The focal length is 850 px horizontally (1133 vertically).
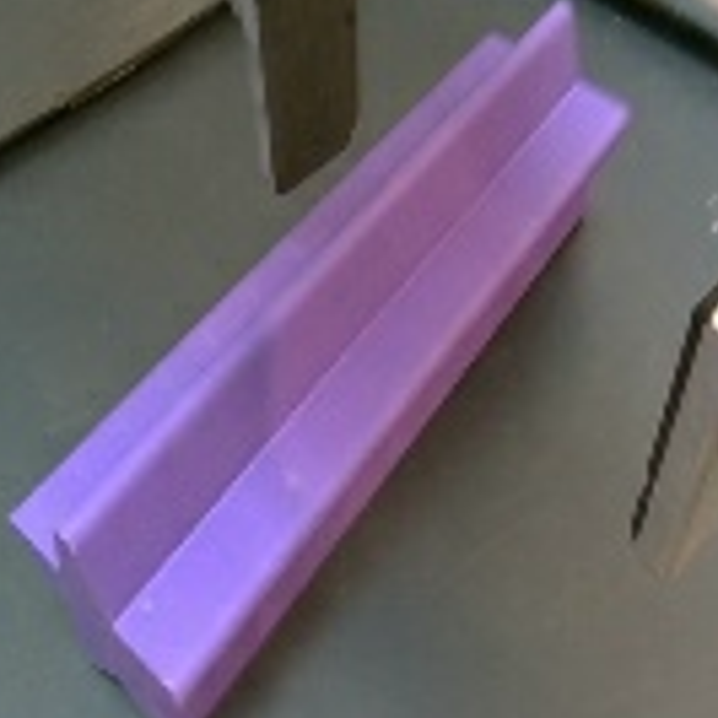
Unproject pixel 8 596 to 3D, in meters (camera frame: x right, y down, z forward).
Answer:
(-0.070, 0.036, 0.172)

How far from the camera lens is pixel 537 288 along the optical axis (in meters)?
0.216

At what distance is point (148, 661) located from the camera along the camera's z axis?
13.2 cm

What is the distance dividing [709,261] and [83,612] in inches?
6.57

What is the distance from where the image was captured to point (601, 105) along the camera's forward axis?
210 mm

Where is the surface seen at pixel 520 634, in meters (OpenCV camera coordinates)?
(0.032, 0.041, 0.163)

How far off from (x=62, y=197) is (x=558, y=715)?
6.59 inches

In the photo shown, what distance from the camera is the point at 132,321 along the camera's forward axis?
213 mm

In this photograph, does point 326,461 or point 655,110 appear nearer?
point 326,461

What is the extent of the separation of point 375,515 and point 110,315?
0.080m

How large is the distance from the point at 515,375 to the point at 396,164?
46 mm

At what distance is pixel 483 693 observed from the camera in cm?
15.7

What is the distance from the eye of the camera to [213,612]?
0.136 metres

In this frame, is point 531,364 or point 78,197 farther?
point 78,197

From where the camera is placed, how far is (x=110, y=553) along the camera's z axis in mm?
134

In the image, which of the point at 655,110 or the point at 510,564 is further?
the point at 655,110

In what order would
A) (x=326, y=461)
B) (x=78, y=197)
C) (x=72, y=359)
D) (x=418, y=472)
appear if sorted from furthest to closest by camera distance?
(x=78, y=197) > (x=72, y=359) > (x=418, y=472) > (x=326, y=461)

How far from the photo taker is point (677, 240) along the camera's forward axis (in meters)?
0.225

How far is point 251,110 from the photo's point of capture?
25.8cm

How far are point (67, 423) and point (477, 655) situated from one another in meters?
0.101

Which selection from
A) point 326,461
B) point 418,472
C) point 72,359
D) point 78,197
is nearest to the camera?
point 326,461

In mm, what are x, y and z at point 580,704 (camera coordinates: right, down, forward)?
(42, 49, 155)

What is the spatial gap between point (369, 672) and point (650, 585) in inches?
2.34
